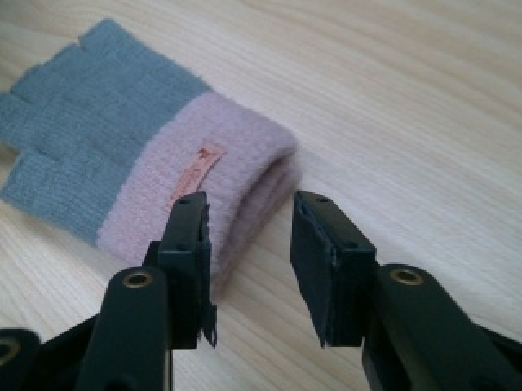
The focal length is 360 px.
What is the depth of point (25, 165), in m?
0.170
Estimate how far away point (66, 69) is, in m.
0.201
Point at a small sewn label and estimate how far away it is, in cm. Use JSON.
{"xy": [209, 152], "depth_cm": 13.6}
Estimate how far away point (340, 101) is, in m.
0.183
